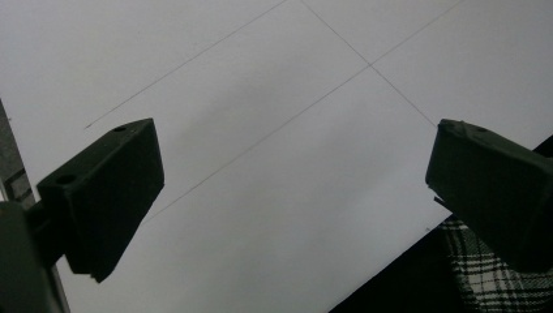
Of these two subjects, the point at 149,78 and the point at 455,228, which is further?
the point at 149,78

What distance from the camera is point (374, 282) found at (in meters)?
0.16

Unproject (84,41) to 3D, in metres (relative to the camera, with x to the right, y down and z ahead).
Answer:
(-0.169, -0.102, 0.246)

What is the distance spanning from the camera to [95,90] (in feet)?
0.74

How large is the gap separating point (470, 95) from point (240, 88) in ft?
0.52

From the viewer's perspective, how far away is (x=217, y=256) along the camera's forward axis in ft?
0.57

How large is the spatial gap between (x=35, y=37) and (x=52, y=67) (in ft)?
0.14

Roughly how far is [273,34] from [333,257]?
0.560ft

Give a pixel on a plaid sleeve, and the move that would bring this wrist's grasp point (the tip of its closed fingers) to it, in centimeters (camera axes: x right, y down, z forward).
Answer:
(494,287), offset (11.2, 7.5, 4.3)

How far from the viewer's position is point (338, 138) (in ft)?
0.62

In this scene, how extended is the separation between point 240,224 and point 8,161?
19.5 cm

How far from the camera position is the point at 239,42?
226mm

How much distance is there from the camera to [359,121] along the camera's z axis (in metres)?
0.19

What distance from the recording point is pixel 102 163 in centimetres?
6.5

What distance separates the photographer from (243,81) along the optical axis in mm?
213

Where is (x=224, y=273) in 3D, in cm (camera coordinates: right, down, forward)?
(-3.1, 7.0, 16.9)

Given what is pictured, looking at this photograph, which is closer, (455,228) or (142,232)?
(455,228)
